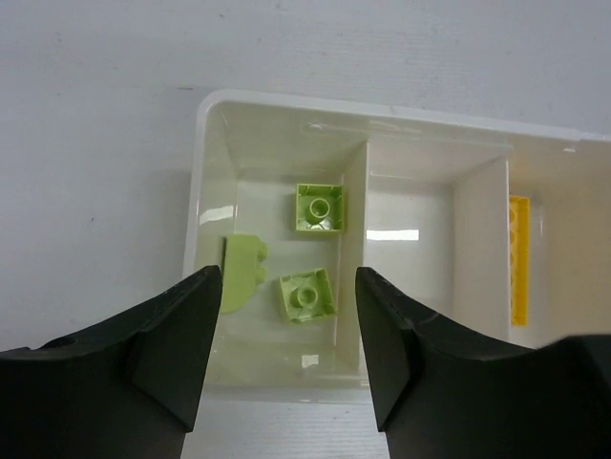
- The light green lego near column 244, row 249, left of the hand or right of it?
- left
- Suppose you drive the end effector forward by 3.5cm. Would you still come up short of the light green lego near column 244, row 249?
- yes
